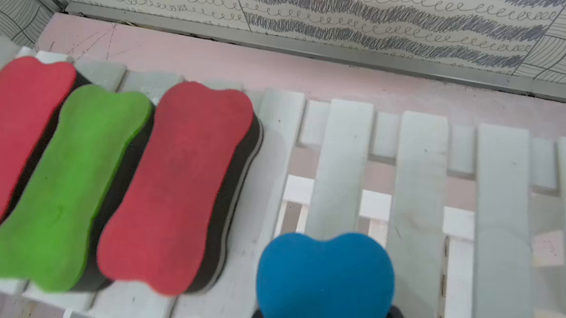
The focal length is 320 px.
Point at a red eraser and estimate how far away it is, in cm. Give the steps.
Location: (163, 236)
Opposite edges: (135, 172), (234, 203)
Span in the image = sqrt((234 - 135)**2 + (203 - 172)**2) = 104 px
Real span ~ 3.6 cm
Distance from the camera = focal length * real span / span in the image = 320 * 3.6 / 104 = 11.1 cm
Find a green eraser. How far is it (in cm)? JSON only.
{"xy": [43, 242], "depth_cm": 10.7}
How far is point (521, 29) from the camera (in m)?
0.39
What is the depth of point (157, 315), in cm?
11.6
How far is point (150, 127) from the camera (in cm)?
12.6
